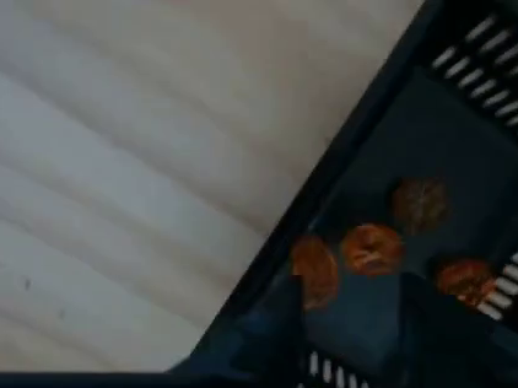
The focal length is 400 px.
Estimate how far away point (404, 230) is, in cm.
18.1
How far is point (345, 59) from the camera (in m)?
0.17
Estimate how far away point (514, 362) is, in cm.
6.2
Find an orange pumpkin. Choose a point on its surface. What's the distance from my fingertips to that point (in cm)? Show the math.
Where the fingertips would meet: pixel (349, 291), depth: about 10.9 cm
Orange pumpkin: pixel (372, 246), depth: about 17.5 cm
Ahead = object depth - fingertip depth = 17.5 - 10.9 = 6.6 cm
Right of the fingertips: about 1.6 cm
Down from the fingertips: about -0.9 cm
Straight-line distance = sqrt(ahead^2 + right^2 + down^2) = sqrt(6.6^2 + 1.6^2 + (-0.9)^2) = 6.9 cm
